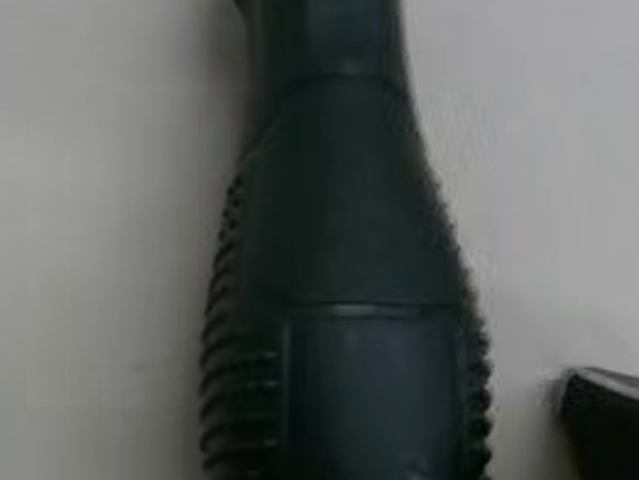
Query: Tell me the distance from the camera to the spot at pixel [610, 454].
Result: 89 mm
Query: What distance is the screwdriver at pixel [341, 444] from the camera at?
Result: 80 mm
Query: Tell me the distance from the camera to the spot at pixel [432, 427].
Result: 82 mm
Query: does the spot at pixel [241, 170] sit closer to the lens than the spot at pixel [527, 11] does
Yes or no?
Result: yes
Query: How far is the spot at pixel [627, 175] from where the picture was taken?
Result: 115 mm
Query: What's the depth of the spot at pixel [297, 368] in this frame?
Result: 82 mm
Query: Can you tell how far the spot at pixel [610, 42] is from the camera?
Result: 122 mm
